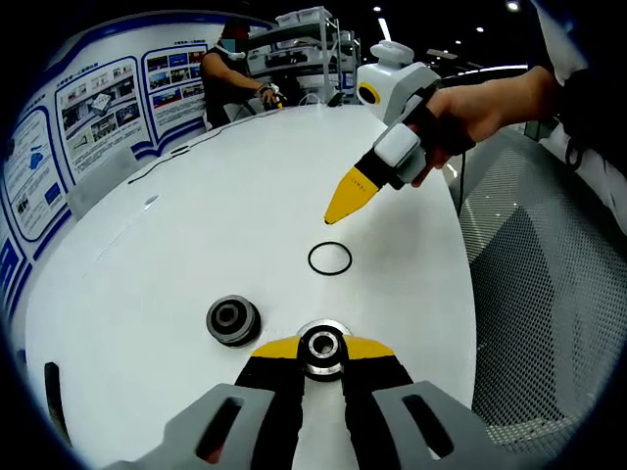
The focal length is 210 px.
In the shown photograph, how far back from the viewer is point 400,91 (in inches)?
5.35

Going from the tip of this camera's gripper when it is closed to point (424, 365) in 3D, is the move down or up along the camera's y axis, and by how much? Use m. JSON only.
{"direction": "down", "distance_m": 0.035}

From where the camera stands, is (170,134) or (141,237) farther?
(170,134)

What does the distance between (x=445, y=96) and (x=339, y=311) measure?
21.1 centimetres

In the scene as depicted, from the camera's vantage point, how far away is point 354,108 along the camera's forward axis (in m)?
1.13

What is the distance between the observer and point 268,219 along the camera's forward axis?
264 mm

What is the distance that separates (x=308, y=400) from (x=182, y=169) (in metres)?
0.64

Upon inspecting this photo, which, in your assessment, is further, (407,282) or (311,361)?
(407,282)

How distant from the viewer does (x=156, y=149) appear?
152.2 cm

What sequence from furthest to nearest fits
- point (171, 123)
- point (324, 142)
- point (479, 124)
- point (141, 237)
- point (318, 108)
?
1. point (171, 123)
2. point (318, 108)
3. point (324, 142)
4. point (141, 237)
5. point (479, 124)

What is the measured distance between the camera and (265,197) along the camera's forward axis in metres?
0.31

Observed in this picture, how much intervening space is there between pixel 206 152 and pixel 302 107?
40.60 inches

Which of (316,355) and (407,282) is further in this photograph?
(407,282)

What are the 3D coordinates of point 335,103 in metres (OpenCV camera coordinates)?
(0.123, -0.986, 1.254)

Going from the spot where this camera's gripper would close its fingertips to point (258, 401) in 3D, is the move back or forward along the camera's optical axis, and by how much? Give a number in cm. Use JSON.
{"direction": "back", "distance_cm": 6.8}

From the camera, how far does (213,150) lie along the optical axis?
59.8cm

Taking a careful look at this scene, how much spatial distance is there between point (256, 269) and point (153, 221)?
0.27 metres

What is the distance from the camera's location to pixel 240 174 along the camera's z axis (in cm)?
39.0

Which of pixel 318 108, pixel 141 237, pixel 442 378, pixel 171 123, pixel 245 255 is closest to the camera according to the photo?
pixel 442 378

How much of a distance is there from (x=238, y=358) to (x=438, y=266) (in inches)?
8.06

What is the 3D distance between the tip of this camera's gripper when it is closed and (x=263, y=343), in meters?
0.06

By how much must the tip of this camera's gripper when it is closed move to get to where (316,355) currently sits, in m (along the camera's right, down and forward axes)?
(-0.005, 0.016, 0.003)

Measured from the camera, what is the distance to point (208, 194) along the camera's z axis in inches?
13.46

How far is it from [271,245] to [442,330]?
19.2 centimetres

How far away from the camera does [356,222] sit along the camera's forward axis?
0.812ft

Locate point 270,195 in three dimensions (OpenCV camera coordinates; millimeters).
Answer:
(-74, -70, 310)

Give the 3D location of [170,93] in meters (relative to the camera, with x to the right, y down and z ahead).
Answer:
(-1.566, -1.562, 1.351)
